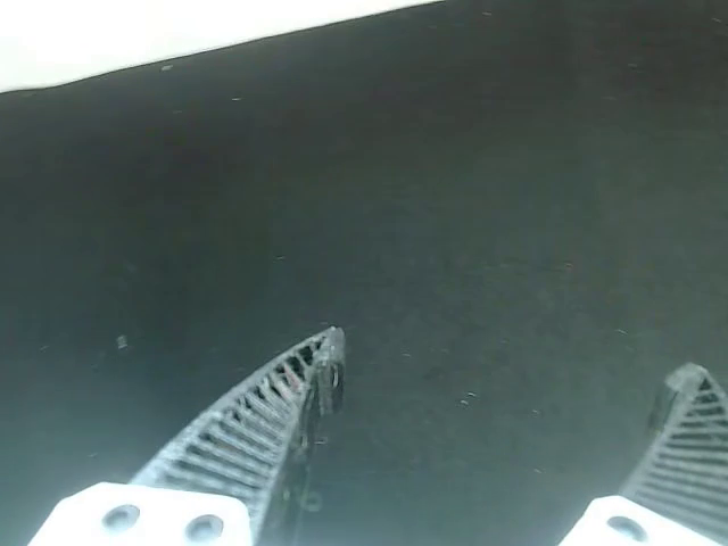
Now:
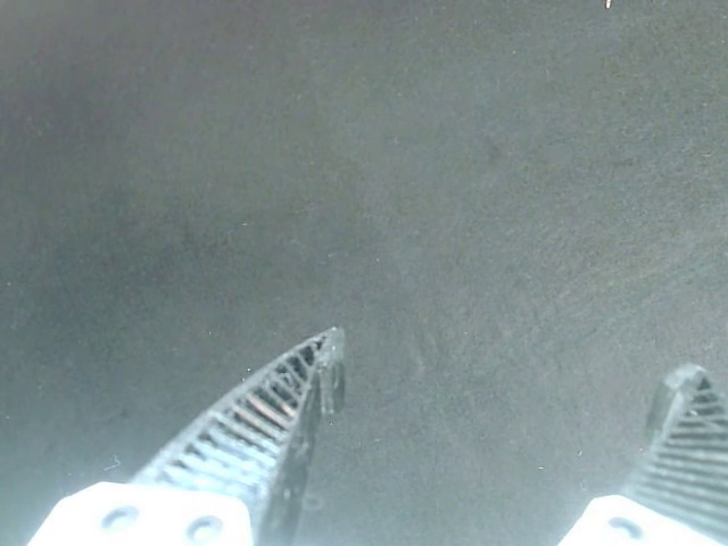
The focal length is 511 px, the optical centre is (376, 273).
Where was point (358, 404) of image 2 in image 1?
[569, 454]
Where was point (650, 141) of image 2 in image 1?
out of view
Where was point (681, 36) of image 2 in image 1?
out of view
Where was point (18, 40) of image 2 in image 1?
[346, 67]
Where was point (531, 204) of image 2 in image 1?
out of view
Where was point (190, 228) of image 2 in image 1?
[449, 250]
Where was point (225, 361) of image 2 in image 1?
[449, 374]
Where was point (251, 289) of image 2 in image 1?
[491, 317]
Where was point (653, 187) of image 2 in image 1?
out of view
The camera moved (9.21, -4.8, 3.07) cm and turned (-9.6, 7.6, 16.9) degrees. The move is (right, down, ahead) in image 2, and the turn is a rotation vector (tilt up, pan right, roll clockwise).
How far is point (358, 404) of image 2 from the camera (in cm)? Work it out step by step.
Match in image 1: (569, 454)
Lens distortion: small
Corrected for the turn = (569, 454) rotated by (9.6, -7.6, -16.9) degrees = (519, 309)
Shift in x = 519 - 358 = 161 px
Pixels from centre = 519 - 376 = 143 px
Depth = (focal length * move right - pixels from centre * move ahead) / shift = (511 * 9.21 - 143 * 3.07) / 161 = (4706.31 - 439.01) / 161 = 4267.3 / 161 = 26.5 cm
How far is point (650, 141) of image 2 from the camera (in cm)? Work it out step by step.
Match in image 1: out of view, so can't triangulate
Estimated depth ≈ 25.1 cm
